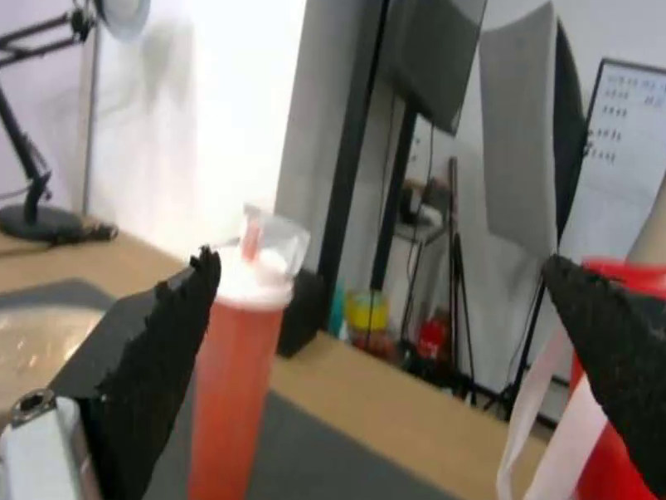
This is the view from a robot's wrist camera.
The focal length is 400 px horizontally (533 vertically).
<question>Checking: how far is the surface at column 320, row 46 from the surface at column 384, row 234? Tell me briefly.</question>
<answer>Close to 69.6 centimetres.</answer>
<question>Between the cup seen at column 235, row 375 and the surface at column 120, row 202, which is nearer the lens? Answer in a sentence.</question>
<answer>The cup seen at column 235, row 375 is closer to the camera.</answer>
<question>Tell me the distance from the camera to the surface at column 396, row 180. Tell me briefly.</question>
<answer>141.1 centimetres.</answer>
<question>Which one's further back, the surface at column 324, row 456 or the surface at column 442, row 325? Tell me briefly.</question>
<answer>The surface at column 442, row 325 is the farther one.</answer>
